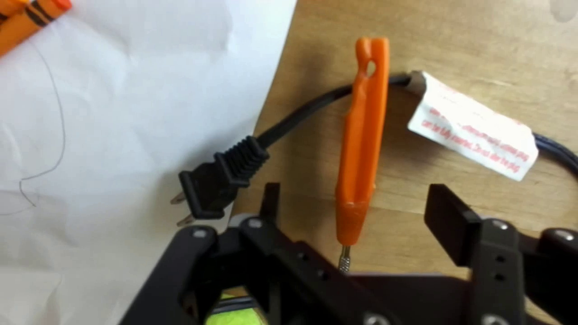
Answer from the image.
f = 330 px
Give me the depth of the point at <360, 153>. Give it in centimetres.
14.8 cm

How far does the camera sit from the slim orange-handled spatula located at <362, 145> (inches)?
5.8 in

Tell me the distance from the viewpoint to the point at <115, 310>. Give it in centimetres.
17.6 cm

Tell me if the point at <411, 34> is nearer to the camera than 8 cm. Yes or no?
no

